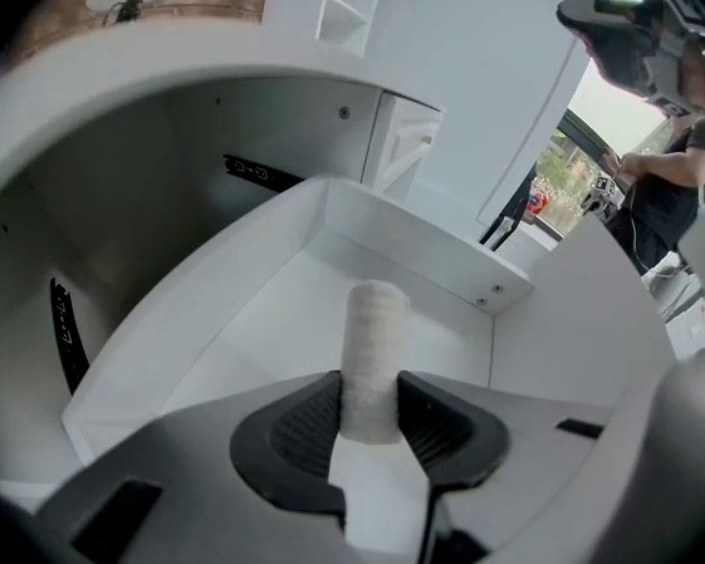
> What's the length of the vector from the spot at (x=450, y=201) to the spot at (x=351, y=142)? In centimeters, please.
94.8
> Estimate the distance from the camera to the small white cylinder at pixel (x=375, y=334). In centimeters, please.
10.6
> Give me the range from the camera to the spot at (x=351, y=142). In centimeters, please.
21.3
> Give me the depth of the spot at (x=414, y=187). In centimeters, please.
97.9
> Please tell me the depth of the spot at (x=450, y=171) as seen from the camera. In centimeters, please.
81.9
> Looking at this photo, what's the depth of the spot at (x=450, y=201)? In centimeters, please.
93.4
